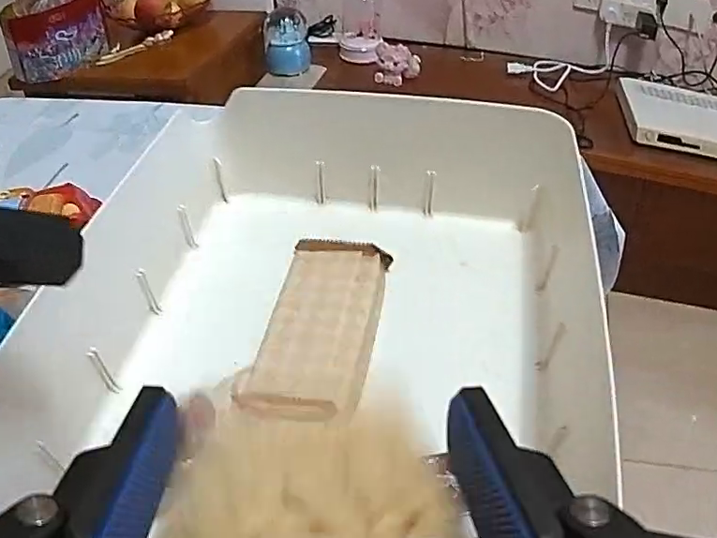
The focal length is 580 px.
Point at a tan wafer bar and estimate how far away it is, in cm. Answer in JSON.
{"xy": [324, 325], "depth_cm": 30.3}
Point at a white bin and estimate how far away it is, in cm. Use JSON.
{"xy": [404, 114], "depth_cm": 34.2}
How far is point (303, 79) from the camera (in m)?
1.216
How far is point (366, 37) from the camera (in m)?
1.261
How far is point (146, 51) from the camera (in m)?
1.131
